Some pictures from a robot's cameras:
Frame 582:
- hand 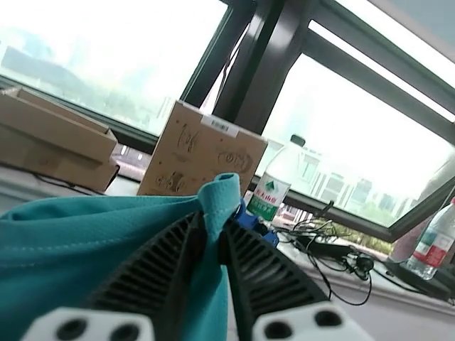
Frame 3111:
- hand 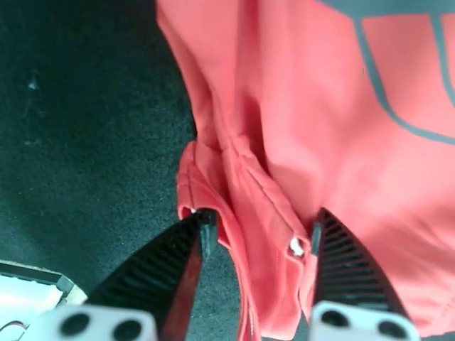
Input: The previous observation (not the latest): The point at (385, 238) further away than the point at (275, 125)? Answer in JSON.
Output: {"estimate": true}
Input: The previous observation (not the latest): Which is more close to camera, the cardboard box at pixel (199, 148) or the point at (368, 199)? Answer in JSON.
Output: {"estimate": "cardboard box at pixel (199, 148)"}
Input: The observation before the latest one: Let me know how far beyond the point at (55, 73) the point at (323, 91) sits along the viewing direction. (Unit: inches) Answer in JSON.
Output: {"estimate_in": 6.0}
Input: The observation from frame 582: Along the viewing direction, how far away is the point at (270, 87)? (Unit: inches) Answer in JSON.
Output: {"estimate_in": 26.7}
